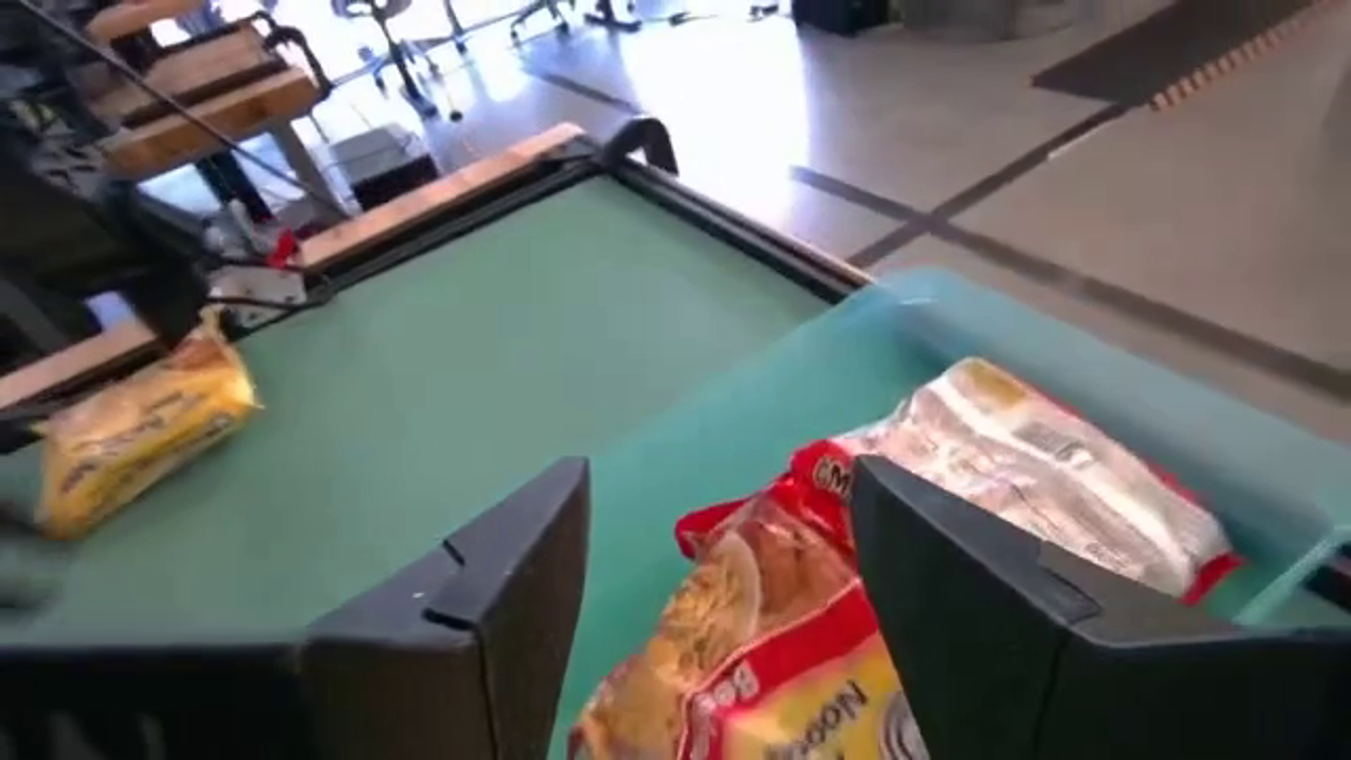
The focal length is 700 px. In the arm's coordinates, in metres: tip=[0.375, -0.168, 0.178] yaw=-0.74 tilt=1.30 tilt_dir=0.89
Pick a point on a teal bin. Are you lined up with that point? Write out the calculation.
Teal bin: at (993, 340)
Going straight down, the gripper lands: below the image
Gap right in the image: about 0.116 m
Gap up in the image: about 0.201 m
Image right, in the arm's axes = (cos(yaw), sin(yaw)) = (cos(-0.74), sin(-0.74)) = (0.738, -0.674)
Image up, in the arm's axes = (-sin(yaw), cos(yaw)) = (0.674, 0.738)
Move = gap right * image right + gap up * image up = 0.116 * (0.738, -0.674) + 0.201 * (0.674, 0.738) = (0.221, 0.070) m
Target = tip + move = (0.375, -0.168) + (0.221, 0.070) = (0.596, -0.098) m
Length of the move = sqrt(0.221^2 + 0.070^2) = 0.232 m
Lined up (within 0.02 m)? 0.232 >= 0.02, so no
